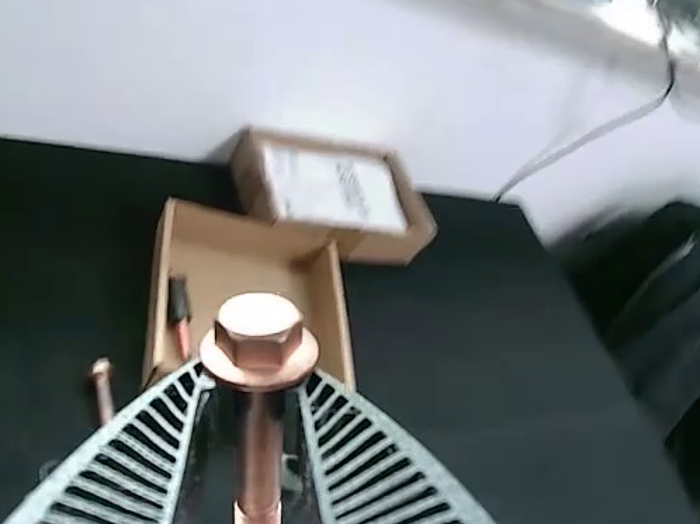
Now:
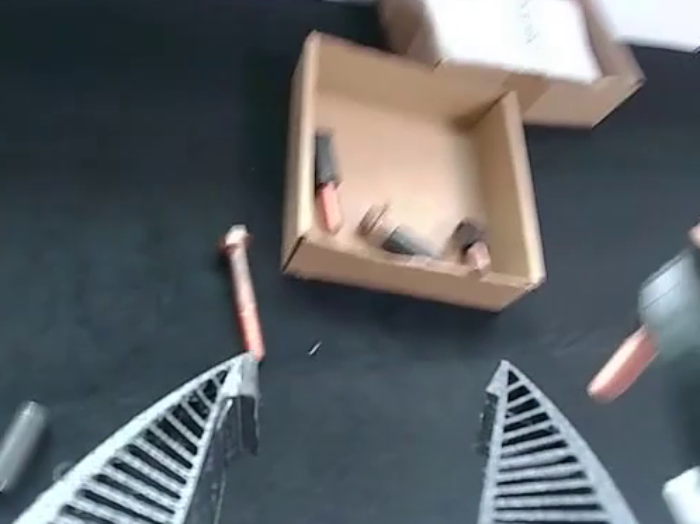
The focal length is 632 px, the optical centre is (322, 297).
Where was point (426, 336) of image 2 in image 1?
hidden
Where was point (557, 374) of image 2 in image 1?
hidden
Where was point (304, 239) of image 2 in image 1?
[157, 369]
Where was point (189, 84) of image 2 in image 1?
[65, 235]
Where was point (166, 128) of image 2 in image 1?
[43, 273]
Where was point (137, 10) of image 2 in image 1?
[21, 171]
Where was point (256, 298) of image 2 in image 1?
hidden
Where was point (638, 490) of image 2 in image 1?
out of view
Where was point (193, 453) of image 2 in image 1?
on the gripper
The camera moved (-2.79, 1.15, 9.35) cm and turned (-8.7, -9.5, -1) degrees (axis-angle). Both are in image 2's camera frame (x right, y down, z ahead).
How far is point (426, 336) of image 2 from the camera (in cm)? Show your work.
In image 1: hidden, so can't triangulate
Depth ~ 36.9 cm
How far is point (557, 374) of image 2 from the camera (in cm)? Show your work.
In image 1: hidden, so can't triangulate
Depth ~ 38.0 cm
